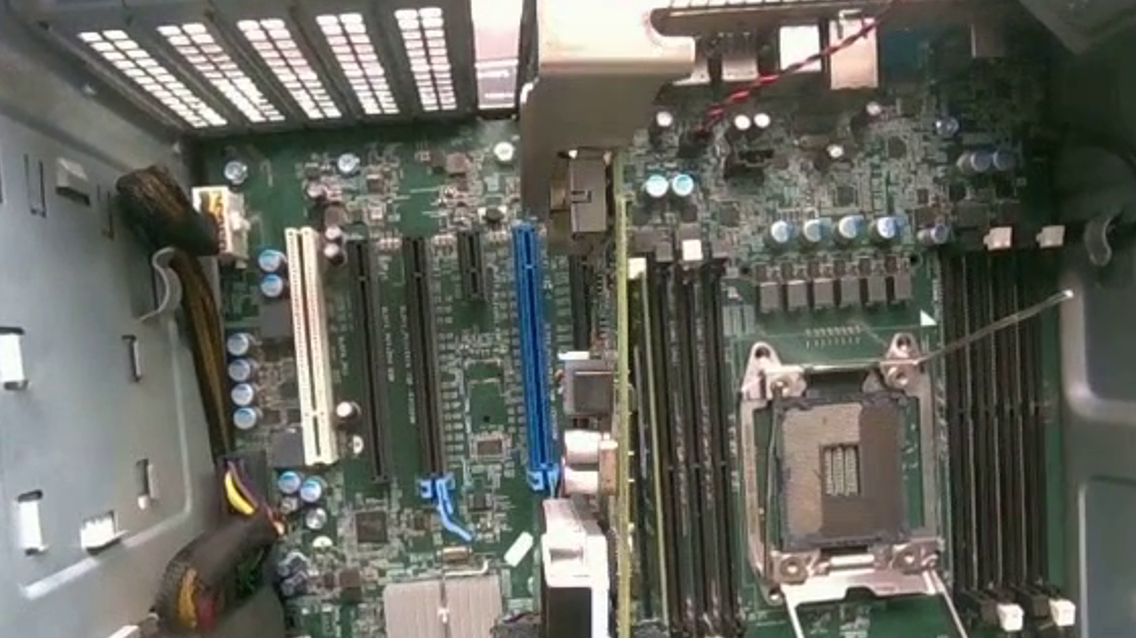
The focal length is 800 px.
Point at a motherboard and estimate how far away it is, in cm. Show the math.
Position in the image: (824, 236)
Edges: (266, 464), (1056, 394)
Apparent span = √((1056 − 266)² + (464 − 394)²) = 793 px
Real span ≈ 30.9 cm
Distance = focal length × real span ÷ apparent span = 800 × 30.9 ÷ 793 = 31.2 cm
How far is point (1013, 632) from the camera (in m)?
0.319
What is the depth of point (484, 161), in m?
0.302
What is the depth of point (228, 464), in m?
0.282
